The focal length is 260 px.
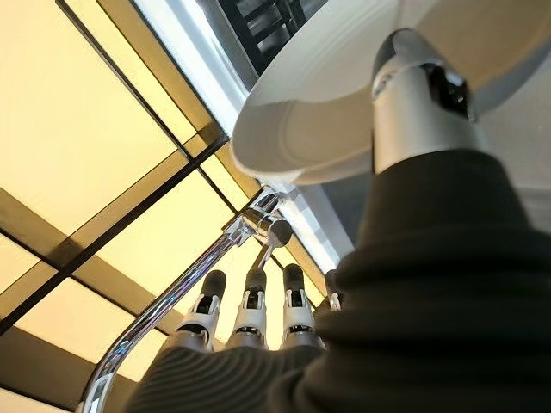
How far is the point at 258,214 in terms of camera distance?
0.445m

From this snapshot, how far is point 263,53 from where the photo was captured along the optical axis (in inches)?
11.24

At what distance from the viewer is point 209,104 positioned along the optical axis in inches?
14.89

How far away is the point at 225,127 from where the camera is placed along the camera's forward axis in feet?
1.308
